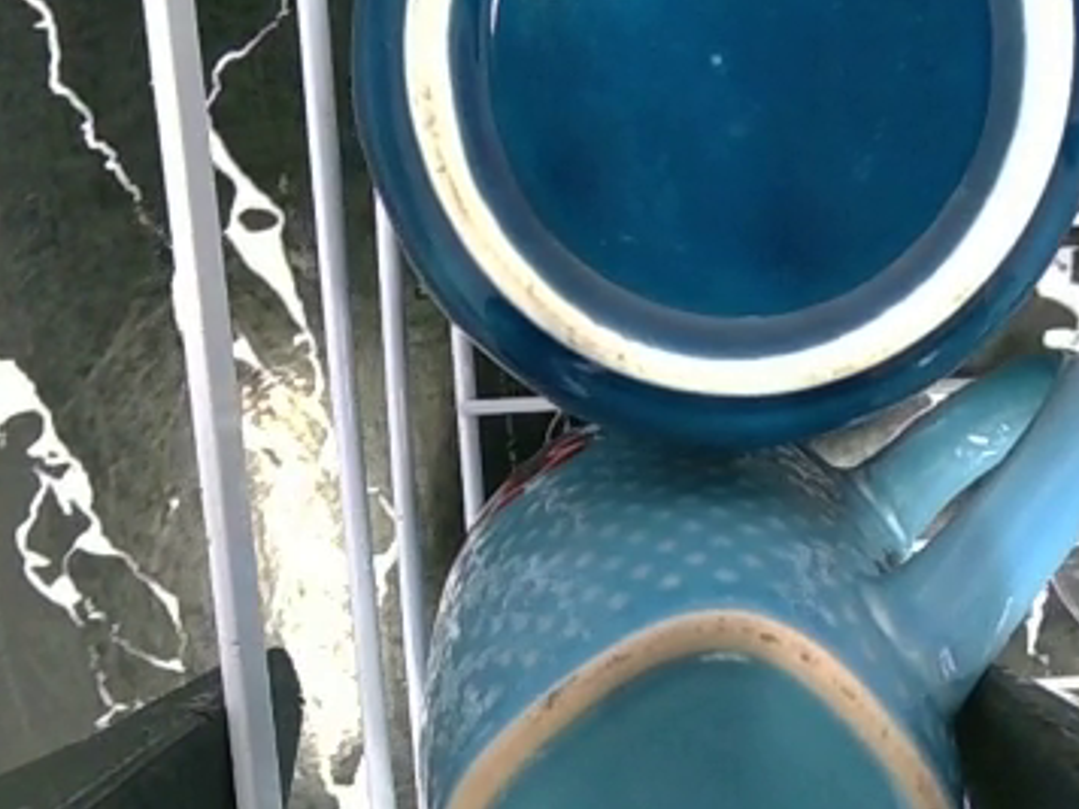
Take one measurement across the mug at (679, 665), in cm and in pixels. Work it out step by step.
True size ≈ 7.0 cm
Edges: (450, 584), (956, 764)
Apparent size = √((956 − 450)² + (764 − 584)²) = 537 px
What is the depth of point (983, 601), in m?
0.142
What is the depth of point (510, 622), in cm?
13.7
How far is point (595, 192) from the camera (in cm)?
12.6
